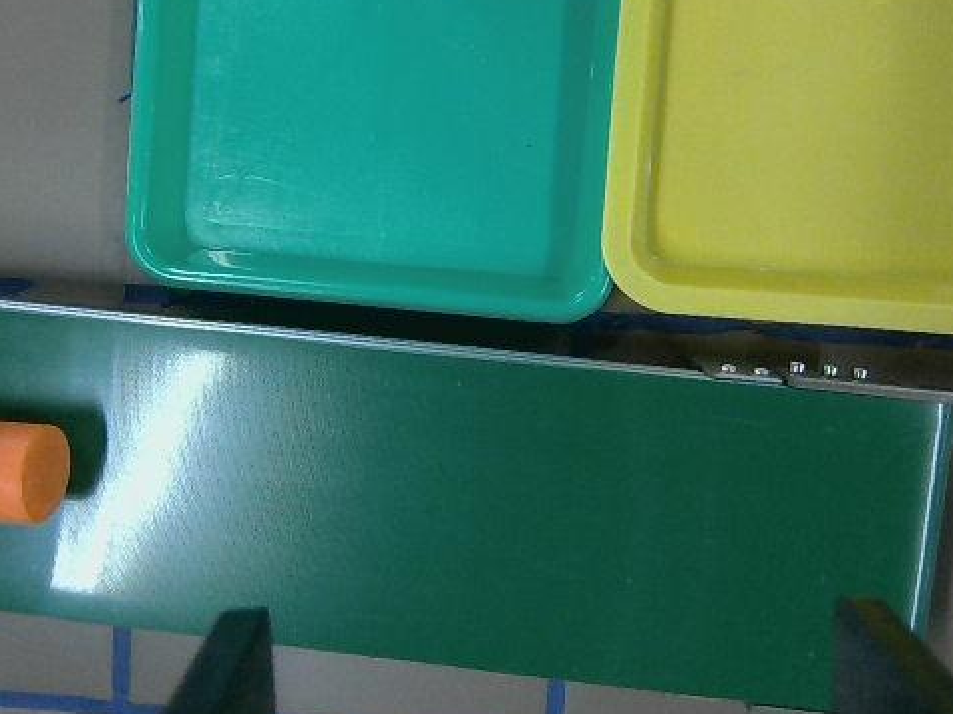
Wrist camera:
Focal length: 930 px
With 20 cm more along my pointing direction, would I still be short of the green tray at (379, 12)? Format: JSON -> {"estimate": true}
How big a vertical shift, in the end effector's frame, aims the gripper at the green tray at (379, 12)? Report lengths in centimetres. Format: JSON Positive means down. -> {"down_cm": -16.6}
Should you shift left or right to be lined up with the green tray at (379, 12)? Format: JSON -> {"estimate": "left"}
